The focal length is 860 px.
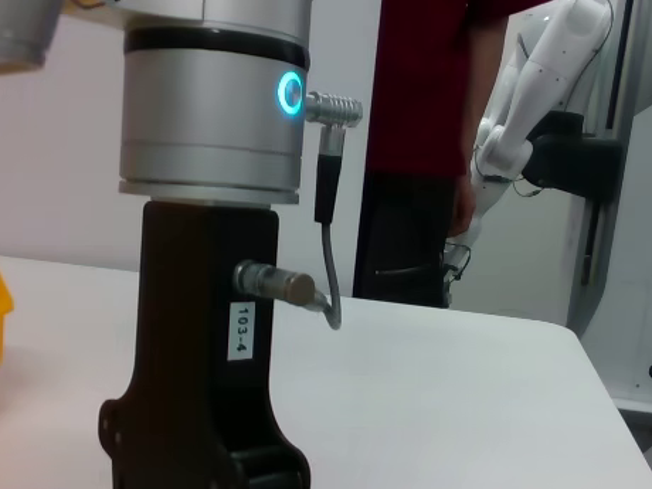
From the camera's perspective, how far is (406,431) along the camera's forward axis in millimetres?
497

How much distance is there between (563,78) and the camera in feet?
5.778

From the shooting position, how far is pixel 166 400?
0.239m

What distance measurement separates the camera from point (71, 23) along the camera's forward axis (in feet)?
2.545

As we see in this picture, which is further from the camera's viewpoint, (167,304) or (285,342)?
(285,342)

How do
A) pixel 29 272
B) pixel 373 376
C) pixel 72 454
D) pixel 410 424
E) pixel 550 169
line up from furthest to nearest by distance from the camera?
pixel 550 169 → pixel 29 272 → pixel 373 376 → pixel 410 424 → pixel 72 454

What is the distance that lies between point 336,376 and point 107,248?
0.326 metres

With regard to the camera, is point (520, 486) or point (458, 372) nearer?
point (520, 486)

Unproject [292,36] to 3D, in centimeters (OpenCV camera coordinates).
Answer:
(-0.9, -5.8, 23.9)

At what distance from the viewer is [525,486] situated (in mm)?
444

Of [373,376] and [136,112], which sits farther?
[373,376]

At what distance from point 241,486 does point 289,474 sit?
0.053ft

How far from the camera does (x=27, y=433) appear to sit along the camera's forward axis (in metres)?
0.452

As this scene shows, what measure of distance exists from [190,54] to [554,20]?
5.424 feet

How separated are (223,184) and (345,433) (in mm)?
286

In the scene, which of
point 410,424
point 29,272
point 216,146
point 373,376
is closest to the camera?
point 216,146

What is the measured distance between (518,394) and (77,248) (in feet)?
1.451

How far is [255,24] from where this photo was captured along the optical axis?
23.1cm

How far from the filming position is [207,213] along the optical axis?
0.231 m

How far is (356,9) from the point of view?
0.751 metres

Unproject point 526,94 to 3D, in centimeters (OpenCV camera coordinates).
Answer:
(41.0, -30.8, 177.0)

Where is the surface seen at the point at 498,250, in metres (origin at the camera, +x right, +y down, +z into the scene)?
(0.482, 0.016, 2.415)

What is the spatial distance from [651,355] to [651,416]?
131 mm
